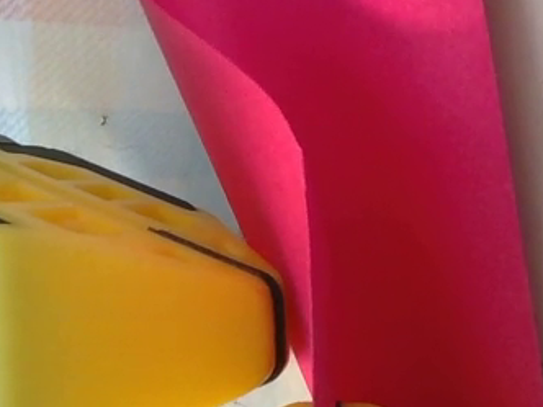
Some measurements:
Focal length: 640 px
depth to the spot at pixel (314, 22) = 10.0cm.
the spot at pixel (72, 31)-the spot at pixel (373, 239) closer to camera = The spot at pixel (373, 239).
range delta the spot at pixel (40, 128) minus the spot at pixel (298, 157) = 20.2cm.
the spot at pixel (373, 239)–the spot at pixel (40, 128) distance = 24.8cm.
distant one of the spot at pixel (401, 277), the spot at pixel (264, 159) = The spot at pixel (264, 159).
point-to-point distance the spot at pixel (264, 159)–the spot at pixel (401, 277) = 3.6cm.
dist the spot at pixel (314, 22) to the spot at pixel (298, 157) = 2.1cm.
